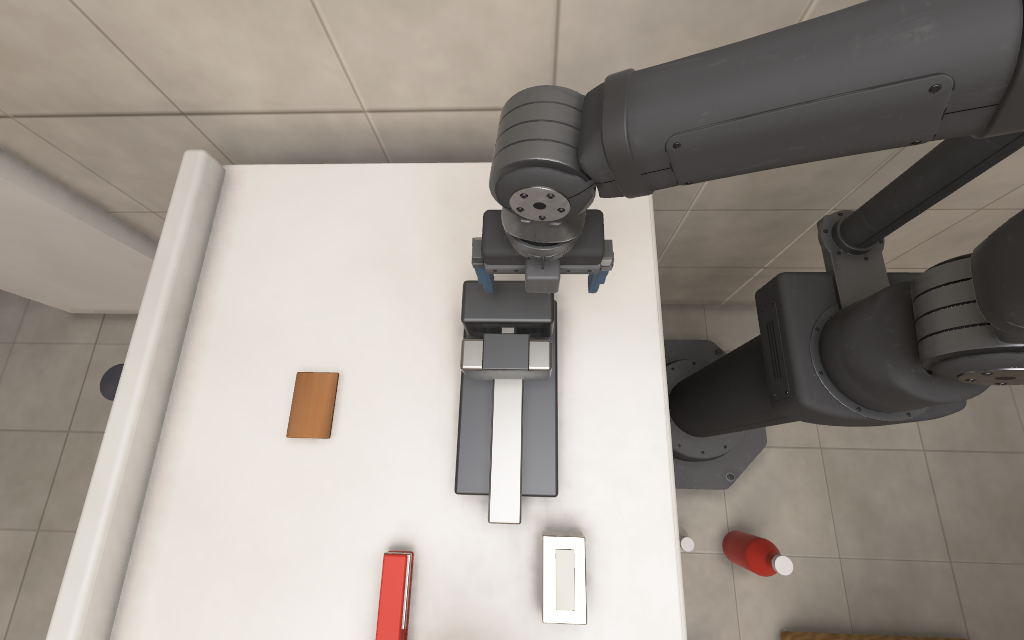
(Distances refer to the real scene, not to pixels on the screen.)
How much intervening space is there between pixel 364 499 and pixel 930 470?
5.361 ft

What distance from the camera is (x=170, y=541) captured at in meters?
0.592

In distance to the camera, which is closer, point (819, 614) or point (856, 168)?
point (856, 168)

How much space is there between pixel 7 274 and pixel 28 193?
2.122 ft

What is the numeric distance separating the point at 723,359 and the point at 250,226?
92.5 centimetres

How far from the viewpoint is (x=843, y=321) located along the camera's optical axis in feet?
1.964

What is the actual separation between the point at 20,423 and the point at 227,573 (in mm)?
1597

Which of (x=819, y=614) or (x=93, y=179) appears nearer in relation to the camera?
(x=93, y=179)

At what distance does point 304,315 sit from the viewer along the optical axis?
678 mm

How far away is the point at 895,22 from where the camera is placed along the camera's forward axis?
19.8 cm

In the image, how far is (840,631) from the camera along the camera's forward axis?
4.099 ft

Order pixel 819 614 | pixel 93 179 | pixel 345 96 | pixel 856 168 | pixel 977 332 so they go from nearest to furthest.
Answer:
pixel 977 332, pixel 345 96, pixel 856 168, pixel 93 179, pixel 819 614

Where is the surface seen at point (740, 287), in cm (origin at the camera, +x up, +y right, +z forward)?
(9.9, 69.4, 139.8)

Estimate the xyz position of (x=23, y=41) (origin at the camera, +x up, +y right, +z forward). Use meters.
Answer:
(0.379, -0.664, 0.626)

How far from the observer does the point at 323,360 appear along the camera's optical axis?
0.656 m

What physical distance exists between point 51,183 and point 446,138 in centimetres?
83.6

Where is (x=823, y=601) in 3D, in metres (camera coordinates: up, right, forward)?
(-0.778, 0.861, 1.272)

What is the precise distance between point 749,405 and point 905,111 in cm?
74.9

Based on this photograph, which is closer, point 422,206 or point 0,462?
point 422,206

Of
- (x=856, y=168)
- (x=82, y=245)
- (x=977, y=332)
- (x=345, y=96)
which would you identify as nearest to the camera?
(x=977, y=332)

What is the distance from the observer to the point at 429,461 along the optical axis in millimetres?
607

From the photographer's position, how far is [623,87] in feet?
0.850

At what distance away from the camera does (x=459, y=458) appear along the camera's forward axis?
583mm
